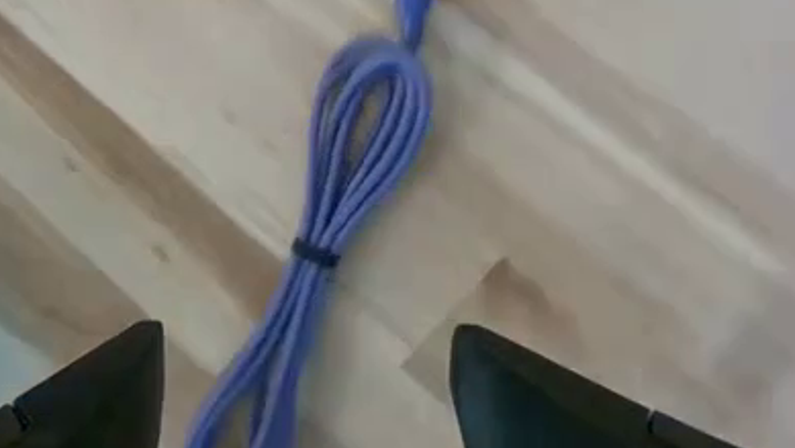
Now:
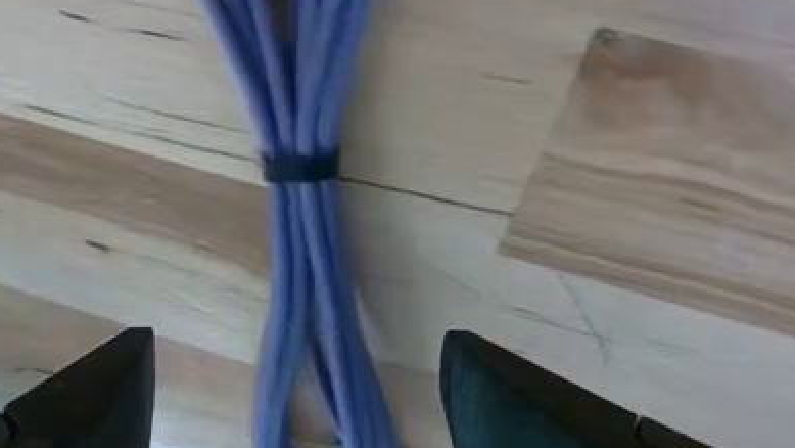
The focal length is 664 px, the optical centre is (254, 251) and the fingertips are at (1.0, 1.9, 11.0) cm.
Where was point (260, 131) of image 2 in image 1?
[303, 222]
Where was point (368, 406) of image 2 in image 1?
[278, 438]
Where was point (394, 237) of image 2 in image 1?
[344, 333]
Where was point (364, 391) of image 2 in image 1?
[280, 427]
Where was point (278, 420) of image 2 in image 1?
[209, 426]
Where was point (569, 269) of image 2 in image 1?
[437, 396]
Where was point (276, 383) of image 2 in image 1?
[223, 396]
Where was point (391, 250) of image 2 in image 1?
[339, 341]
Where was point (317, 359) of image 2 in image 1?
[260, 391]
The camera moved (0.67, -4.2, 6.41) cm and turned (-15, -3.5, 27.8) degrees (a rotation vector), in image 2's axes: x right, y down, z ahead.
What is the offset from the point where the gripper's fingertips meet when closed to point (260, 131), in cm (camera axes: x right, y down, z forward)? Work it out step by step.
In image 1: (303, 222)
Lens distortion: small
With the camera's turn undone = (303, 222) rotated by (15, 3.5, -27.8) degrees = (283, 17)
Shift in y = 17 − 131 = -114 px
Pixels from centre = 17 − 251 = -234 px
Depth = (focal length × move down − pixels from centre × move ahead) / shift = (664 × (-4.2) − (-234) × 6.41) / (-114) = (-2788.8 − (-1499.94)) / (-114) = -1288.86 / (-114) = 11.3 cm
Right of the camera = (x − centre x) × depth / focal length = (260 − 254) × 11.3 / 664 = 0.1 cm
Down from the camera = (y − centre y) × depth / focal length = (131 − 251) × 11.3 / 664 = -2.0 cm
From the fingertips = (right, down, depth) − fingertips = (0.1, -2.0, 11.3) − (1.0, 1.9, 11.0) = (-0.9, -3.9, 0.3) cm
Between the fingers? no
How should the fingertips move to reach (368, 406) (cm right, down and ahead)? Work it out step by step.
In image 1: (278, 438)
Lens distortion: small
With the camera's turn undone = (278, 438) rotated by (15, 3.5, -27.8) degrees = (357, 225)
Shift in y = 225 − 406 = -181 px
Pixels from centre = 225 − 251 = -26 px
Depth = (focal length × move down − pixels from centre × move ahead) / shift = (664 × (-4.2) − (-26) × 6.41) / (-181) = (-2788.8 − (-166.66)) / (-181) = -2622.14 / (-181) = 14.5 cm
Right of the camera = (x − centre x) × depth / focal length = (368 − 254) × 14.5 / 664 = 2.5 cm
Down from the camera = (y − centre y) × depth / focal length = (406 − 251) × 14.5 / 664 = 3.4 cm
From the fingertips = (right, down, depth) − fingertips = (2.5, 3.4, 14.5) − (1.0, 1.9, 11.0) = (1.5, 1.5, 3.5) cm
Between the fingers? no
